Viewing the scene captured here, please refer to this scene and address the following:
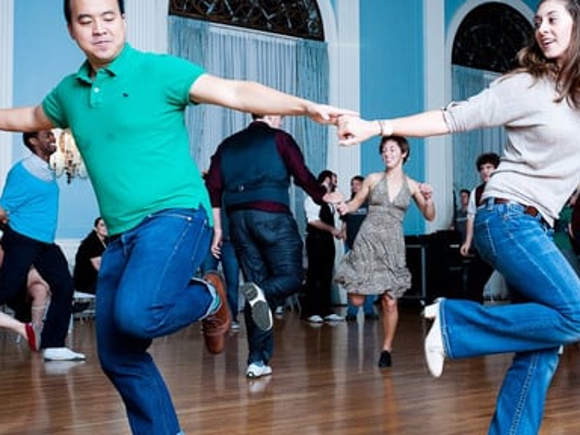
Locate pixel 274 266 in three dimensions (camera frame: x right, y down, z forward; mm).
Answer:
(-78, 244, 4309)

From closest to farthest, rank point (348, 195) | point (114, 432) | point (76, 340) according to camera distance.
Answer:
1. point (114, 432)
2. point (76, 340)
3. point (348, 195)

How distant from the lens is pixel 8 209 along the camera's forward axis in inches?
188

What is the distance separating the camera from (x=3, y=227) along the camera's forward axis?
16.3 feet

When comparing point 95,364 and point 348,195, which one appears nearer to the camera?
point 95,364

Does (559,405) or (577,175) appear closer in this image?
(577,175)

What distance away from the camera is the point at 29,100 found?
8287 mm

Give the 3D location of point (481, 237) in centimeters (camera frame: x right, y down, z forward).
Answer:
(50, 5, 224)

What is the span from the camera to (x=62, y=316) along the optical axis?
5225mm

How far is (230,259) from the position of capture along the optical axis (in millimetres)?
7467

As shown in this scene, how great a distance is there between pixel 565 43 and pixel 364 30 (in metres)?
8.55

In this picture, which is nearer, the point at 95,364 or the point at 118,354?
the point at 118,354

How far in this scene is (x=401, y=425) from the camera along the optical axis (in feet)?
10.1

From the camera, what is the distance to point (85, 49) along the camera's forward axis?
224 centimetres

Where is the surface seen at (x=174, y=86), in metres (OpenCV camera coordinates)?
(-0.29, -0.33, 2.20)

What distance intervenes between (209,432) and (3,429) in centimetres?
74

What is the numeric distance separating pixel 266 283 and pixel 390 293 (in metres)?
0.79

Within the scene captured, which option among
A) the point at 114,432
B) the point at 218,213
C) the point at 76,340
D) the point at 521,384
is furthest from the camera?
the point at 76,340

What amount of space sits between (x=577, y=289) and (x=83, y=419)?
6.50 ft

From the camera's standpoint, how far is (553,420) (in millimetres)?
3125

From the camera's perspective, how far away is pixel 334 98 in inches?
403

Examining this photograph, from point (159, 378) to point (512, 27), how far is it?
10.9m

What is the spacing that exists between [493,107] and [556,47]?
0.23m
